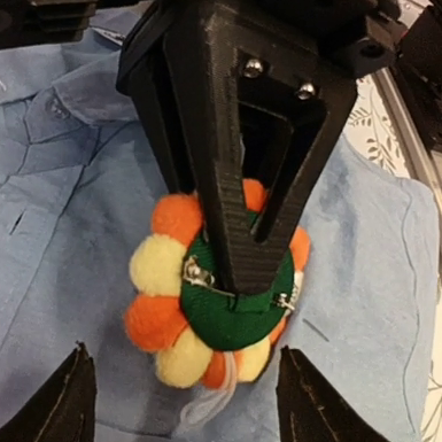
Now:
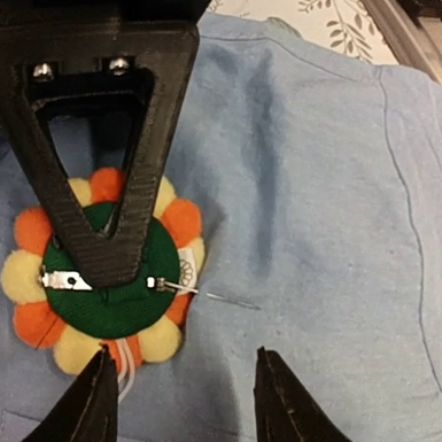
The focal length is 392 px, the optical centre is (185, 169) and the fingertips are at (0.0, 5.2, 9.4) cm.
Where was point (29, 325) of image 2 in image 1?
[148, 321]
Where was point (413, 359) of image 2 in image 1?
[397, 403]
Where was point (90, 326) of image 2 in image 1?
[209, 332]
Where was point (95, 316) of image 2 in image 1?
[218, 322]
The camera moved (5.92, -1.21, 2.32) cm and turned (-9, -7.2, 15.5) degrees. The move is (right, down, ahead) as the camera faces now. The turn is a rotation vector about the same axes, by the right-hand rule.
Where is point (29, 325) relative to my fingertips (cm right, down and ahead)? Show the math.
In image 1: (148, 321)
Lens distortion: too large to triangulate
Estimated depth ≈ 10.3 cm
Right of the camera ≈ -4.6 cm
Down from the camera ≈ 4.6 cm
From the fingertips = (right, down, depth) - fingertips = (-4.6, 4.6, 10.3) - (0.0, 5.2, 9.4) = (-4.6, -0.6, 0.9) cm
Between the fingers? maybe
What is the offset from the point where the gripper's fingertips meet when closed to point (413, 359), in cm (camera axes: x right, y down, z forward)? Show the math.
In image 1: (397, 403)
Lens distortion: too large to triangulate
Estimated depth ≈ 12.2 cm
Right of the camera ≈ 8.9 cm
Down from the camera ≈ 7.4 cm
From the fingertips = (right, down, depth) - fingertips = (8.9, 7.4, 12.2) - (0.0, 5.2, 9.4) = (8.9, 2.2, 2.8) cm
Between the fingers? no
